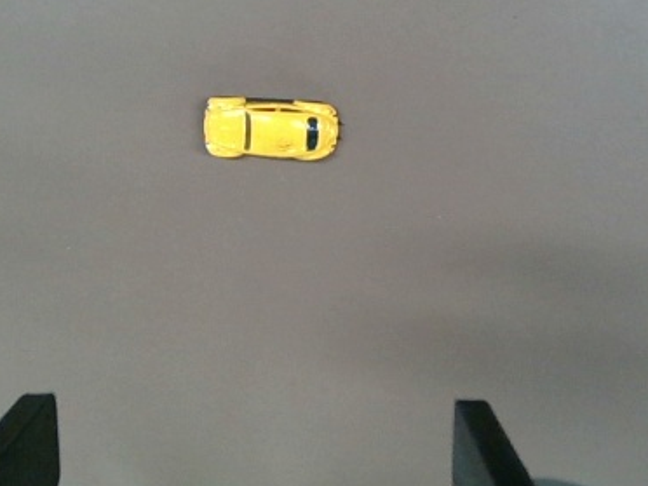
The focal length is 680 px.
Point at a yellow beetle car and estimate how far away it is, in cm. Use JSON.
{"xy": [279, 129], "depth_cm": 51.8}
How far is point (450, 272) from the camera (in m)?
0.572
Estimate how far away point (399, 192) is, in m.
0.561
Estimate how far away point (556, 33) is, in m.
0.531
